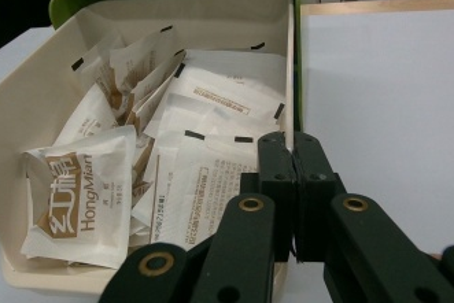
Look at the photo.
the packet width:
5.2 cm
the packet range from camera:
14.3 cm
